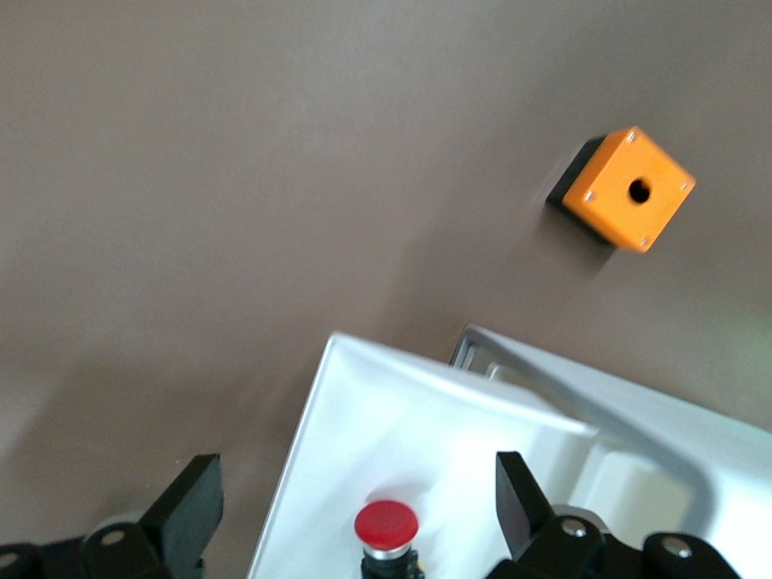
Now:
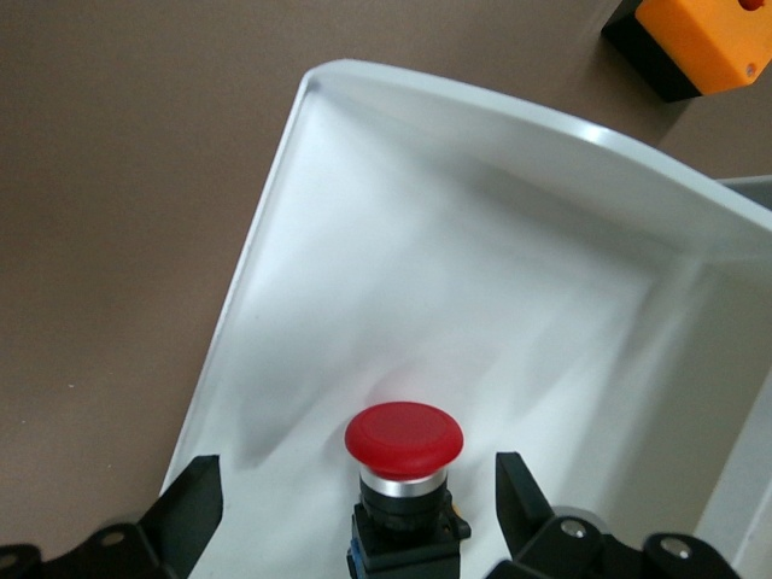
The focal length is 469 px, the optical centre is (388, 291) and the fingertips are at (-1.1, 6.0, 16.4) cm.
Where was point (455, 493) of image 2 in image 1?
[421, 552]
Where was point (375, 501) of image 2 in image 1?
[371, 561]
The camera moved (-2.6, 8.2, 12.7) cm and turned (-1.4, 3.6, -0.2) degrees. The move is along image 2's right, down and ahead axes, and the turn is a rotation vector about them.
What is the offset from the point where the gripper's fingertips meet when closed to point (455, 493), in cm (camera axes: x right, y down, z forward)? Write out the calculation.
Same point in image 1: (421, 552)
Lens distortion: small
Corrected for the turn = (421, 552) rotated by (1.4, -3.6, 0.2) degrees = (390, 537)
Shift in x = 390 − 455 = -65 px
Pixels from centre = 390 − 388 = 2 px
Depth = (focal length × move right − pixels from centre × move ahead) / shift = (469 × (-2.6) − 2 × 12.7) / (-65) = (-1219.4 − 25.4) / (-65) = -1244.8 / (-65) = 19.2 cm
Right of the camera = (x − centre x) × depth / focal length = (455 − 388) × 19.2 / 469 = 2.7 cm
Down from the camera = (y − centre y) × depth / focal length = (493 − 291) × 19.2 / 469 = 8.3 cm
From the fingertips = (right, down, depth) − fingertips = (2.7, 8.3, 19.2) − (-1.1, 6.0, 16.4) = (3.8, 2.3, 2.8) cm
Between the fingers? no
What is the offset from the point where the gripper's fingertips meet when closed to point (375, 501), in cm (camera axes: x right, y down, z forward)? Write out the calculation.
Same point in image 1: (371, 561)
Lens distortion: too large to triangulate
Estimated depth ≈ 15.3 cm
Right of the camera = (x − centre x) × depth / focal length = (375 − 388) × 15.3 / 469 = -0.4 cm
Down from the camera = (y − centre y) × depth / focal length = (501 − 291) × 15.3 / 469 = 6.9 cm
From the fingertips = (right, down, depth) − fingertips = (-0.4, 6.9, 15.3) − (-1.1, 6.0, 16.4) = (0.7, 0.9, -1.1) cm
Between the fingers? yes
